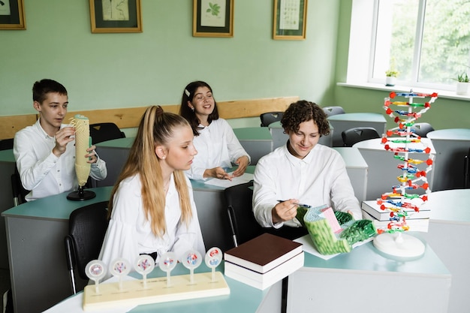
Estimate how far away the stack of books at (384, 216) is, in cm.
173.2
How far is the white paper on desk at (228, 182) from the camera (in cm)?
269.1
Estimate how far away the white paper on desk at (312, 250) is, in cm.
165.1
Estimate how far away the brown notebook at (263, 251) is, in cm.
142.9
